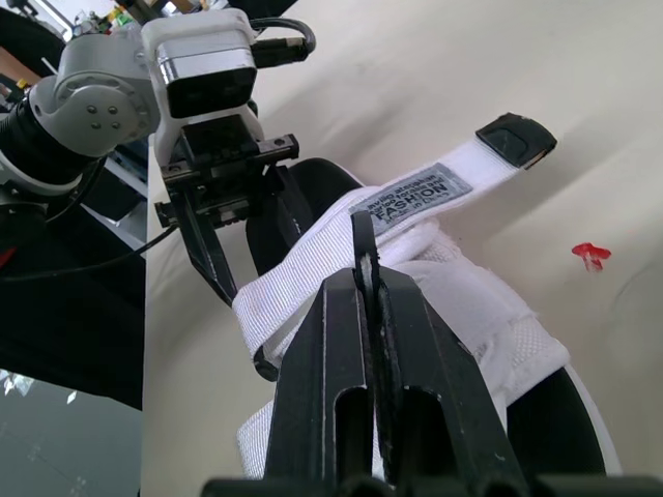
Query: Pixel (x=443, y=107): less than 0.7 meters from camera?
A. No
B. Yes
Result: B. Yes
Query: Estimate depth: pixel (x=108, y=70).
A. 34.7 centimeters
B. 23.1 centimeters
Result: B. 23.1 centimeters
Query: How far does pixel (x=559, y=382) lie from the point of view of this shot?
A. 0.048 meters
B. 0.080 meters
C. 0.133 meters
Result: C. 0.133 meters
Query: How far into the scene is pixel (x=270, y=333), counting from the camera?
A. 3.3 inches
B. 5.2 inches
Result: B. 5.2 inches
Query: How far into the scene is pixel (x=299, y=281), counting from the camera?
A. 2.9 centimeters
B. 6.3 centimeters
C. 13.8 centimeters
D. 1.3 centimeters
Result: C. 13.8 centimeters
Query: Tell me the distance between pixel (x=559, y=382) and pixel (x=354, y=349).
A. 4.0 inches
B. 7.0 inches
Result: A. 4.0 inches
